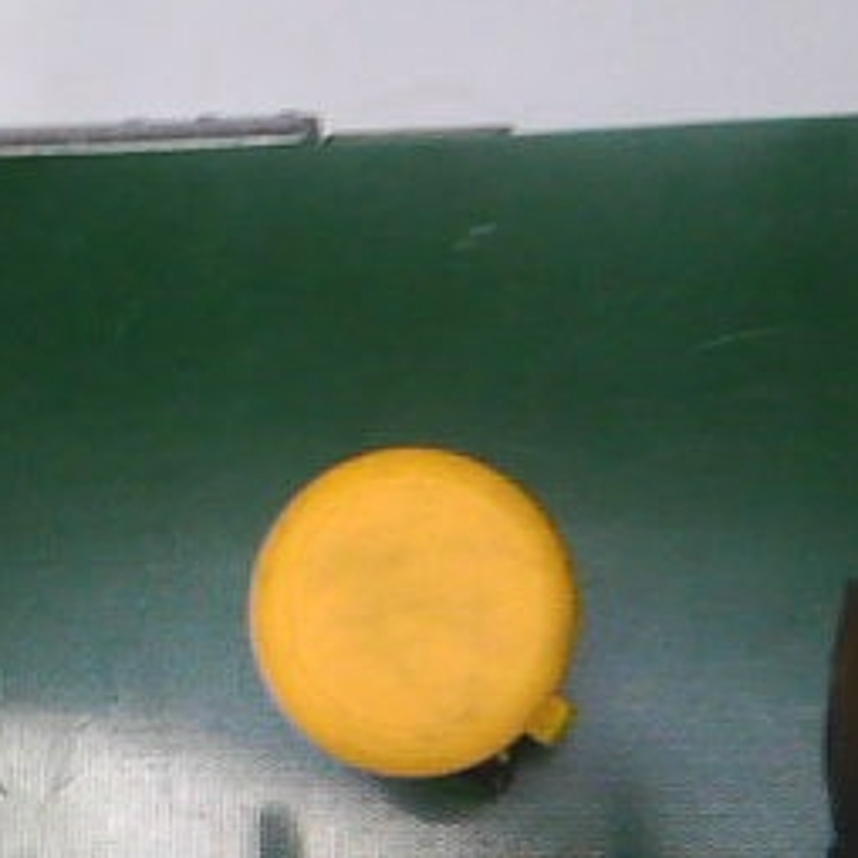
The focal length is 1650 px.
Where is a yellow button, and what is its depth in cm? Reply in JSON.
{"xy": [417, 586], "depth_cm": 21.1}
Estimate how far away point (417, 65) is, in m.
0.367
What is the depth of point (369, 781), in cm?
26.0
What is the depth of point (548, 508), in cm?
26.9
